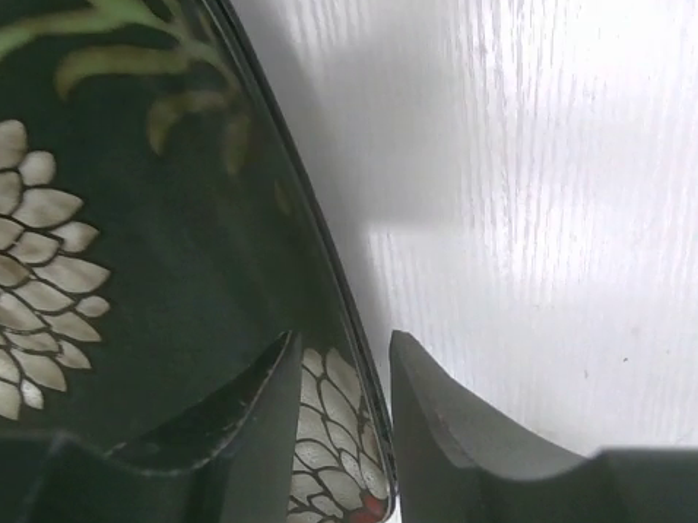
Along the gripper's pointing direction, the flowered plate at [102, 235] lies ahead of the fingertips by 4.4 cm.
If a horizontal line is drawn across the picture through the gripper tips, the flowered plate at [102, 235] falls above it.
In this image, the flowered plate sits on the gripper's left.
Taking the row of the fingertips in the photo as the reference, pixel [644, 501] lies below it.
